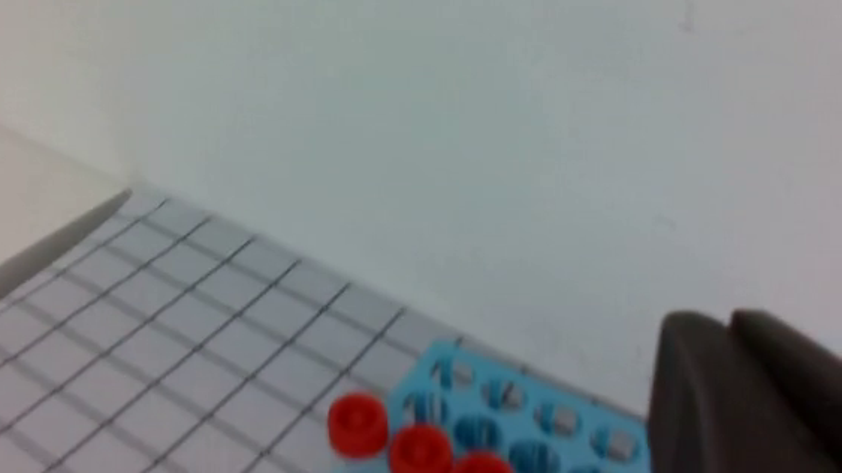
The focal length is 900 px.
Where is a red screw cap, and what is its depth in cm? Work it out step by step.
Location: (358, 428)
Endpoints: (328, 426), (388, 426)
Size in the image = 388 - 328 = 60 px
Physical size ≈ 3.0 cm
Depth = focal length * physical size / size in the image = 900 * 3.0 / 60 = 45.0 cm
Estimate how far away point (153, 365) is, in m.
0.598
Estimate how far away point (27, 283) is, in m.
0.671
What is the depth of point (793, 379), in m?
0.094
